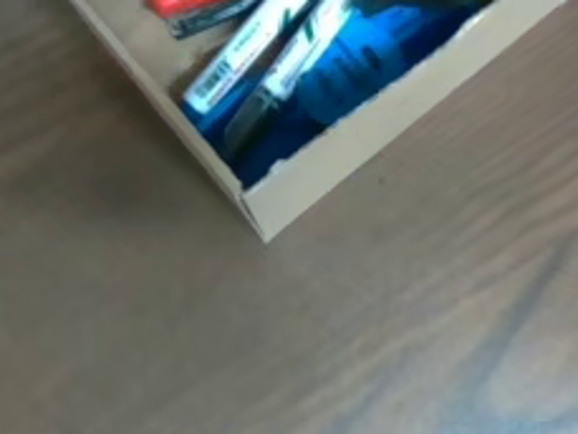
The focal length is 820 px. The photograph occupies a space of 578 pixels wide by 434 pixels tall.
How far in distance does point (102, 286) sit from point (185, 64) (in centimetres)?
11.5

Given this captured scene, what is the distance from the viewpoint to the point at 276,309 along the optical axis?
0.38 m

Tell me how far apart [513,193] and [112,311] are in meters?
0.20

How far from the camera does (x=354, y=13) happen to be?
381mm

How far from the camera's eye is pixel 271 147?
375 millimetres

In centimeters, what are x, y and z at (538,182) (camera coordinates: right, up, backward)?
(11.7, 1.6, -38.4)

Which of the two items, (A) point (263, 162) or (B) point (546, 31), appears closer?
(A) point (263, 162)

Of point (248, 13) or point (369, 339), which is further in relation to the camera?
point (248, 13)

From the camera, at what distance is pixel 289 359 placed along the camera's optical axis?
375mm

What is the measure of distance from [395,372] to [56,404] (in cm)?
15.6

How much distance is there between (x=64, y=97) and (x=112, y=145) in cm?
3.6

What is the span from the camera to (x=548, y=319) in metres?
0.37

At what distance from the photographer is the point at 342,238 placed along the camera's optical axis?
0.39m

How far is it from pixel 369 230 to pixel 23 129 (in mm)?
178

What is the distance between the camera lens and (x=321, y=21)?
0.37m

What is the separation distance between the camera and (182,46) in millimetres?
407

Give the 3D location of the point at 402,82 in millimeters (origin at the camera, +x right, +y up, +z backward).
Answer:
(44, 53, -321)

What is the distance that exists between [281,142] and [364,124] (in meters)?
0.05

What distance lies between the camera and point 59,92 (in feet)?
1.35

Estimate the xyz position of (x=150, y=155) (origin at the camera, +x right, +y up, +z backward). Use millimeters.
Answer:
(-67, 30, -402)
